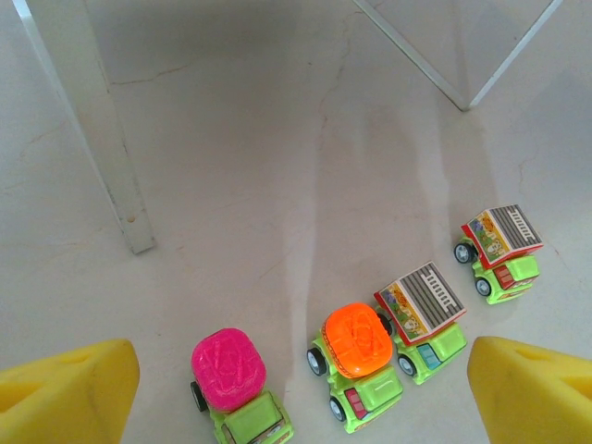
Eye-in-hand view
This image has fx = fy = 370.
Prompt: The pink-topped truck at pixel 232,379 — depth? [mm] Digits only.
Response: 137

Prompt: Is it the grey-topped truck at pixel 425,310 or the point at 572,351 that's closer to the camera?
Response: grey-topped truck at pixel 425,310

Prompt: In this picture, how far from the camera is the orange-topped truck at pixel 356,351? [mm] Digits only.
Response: 152

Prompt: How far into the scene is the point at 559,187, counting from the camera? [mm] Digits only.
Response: 289

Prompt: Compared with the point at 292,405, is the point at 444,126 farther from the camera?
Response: yep

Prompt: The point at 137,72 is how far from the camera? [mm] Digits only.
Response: 251

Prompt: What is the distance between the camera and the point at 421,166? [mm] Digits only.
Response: 266

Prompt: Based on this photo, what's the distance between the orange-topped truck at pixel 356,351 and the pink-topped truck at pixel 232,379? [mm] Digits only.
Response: 52

